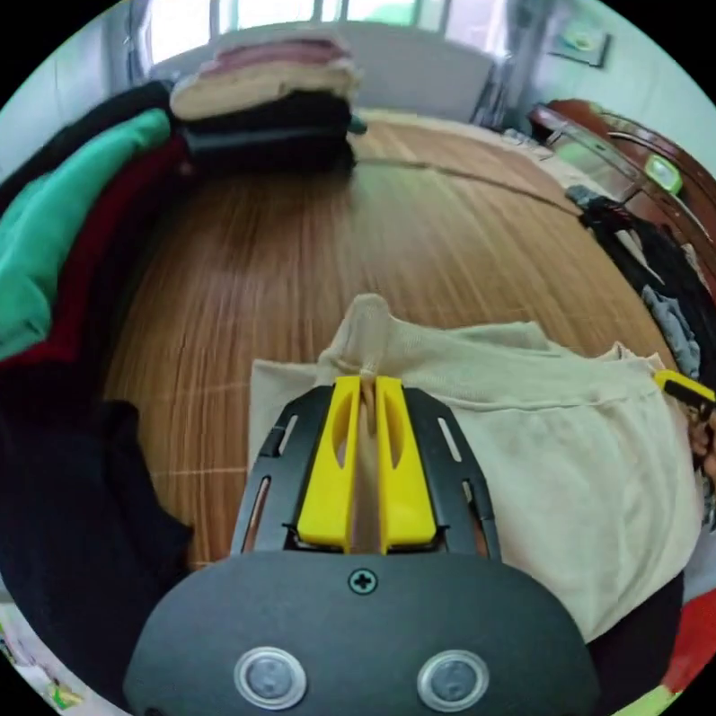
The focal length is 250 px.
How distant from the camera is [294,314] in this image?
0.635 metres

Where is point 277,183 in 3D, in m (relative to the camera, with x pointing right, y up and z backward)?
(-0.389, 0.847, -1.032)

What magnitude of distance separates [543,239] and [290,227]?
1.153m

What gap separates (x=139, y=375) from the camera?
533mm

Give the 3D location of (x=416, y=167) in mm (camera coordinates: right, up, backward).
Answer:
(327, 1122, -1226)

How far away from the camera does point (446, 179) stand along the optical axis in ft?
3.855

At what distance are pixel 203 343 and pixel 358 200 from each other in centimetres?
81.9

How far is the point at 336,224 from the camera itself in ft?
2.798

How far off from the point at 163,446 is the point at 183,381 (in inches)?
6.43

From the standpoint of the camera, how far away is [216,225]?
0.859 metres

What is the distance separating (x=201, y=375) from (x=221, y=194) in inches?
39.79

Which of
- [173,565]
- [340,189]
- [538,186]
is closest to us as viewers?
[173,565]

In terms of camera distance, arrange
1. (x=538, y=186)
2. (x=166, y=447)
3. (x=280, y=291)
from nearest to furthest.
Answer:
(x=166, y=447) → (x=280, y=291) → (x=538, y=186)

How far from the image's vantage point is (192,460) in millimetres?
444

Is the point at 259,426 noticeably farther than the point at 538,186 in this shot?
No

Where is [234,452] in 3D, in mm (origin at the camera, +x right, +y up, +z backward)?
(-259, -189, -460)

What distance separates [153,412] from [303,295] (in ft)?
1.623

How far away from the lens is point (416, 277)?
72.7cm

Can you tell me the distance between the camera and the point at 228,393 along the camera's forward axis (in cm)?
52.4

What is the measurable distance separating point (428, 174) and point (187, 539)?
177.6 cm

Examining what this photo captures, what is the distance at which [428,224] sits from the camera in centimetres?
89.2

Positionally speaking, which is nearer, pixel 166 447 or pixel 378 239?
pixel 166 447

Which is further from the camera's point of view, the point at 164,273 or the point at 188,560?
the point at 164,273
